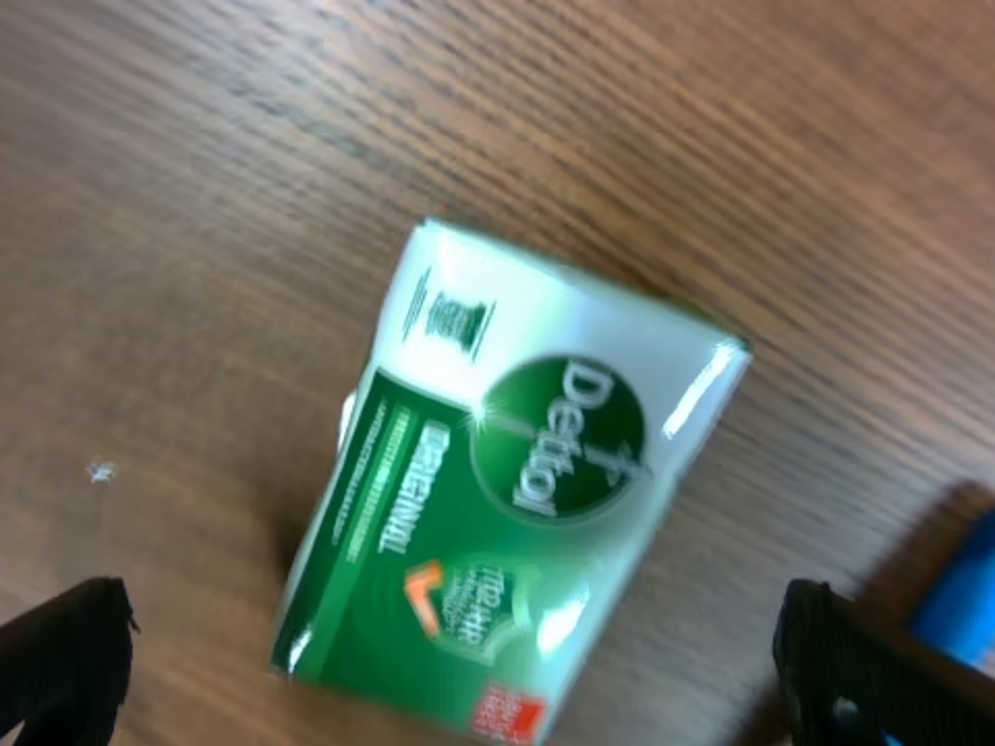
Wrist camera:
How far ahead of the fingertips is the green packet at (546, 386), measured along the gripper's pointing direction in mm? Roughly is fine. Format: JSON -> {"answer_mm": 25}
Where's the green packet relative to the claw, left or right? Format: JSON -> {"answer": "right"}
